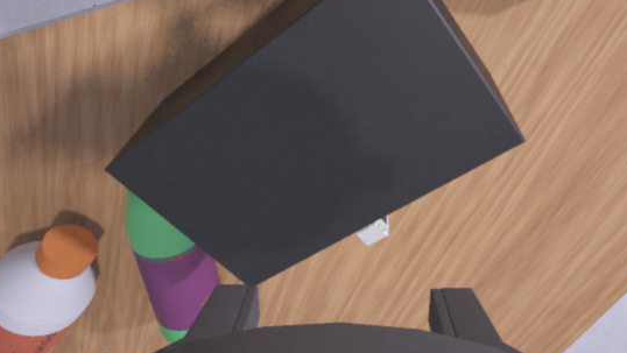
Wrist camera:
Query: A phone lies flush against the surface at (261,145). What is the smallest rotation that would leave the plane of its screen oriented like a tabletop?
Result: 0°.
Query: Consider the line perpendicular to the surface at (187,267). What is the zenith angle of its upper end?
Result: 41°.
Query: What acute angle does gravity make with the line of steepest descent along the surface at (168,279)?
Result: 79°.
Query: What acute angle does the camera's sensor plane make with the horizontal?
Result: 37°.
